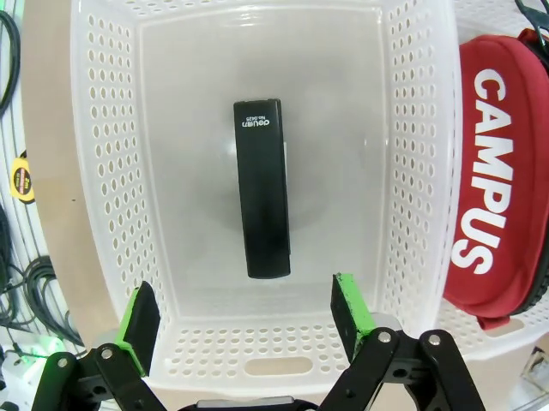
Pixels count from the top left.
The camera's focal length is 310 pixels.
the black stapler @ (x=262, y=185) size along longest axis = 4.4 inches
the black stapler @ (x=262, y=185) grip opening = 1.1 inches
lens-to-yellow tape measure @ (x=21, y=177) distance = 12.9 inches
